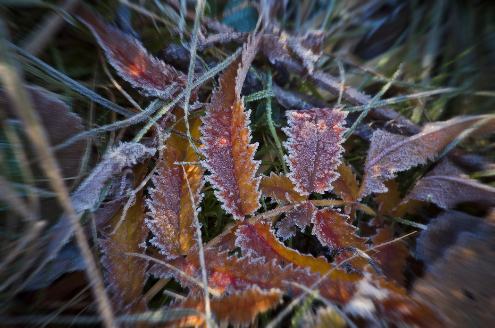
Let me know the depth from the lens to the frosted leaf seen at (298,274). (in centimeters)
9.3cm

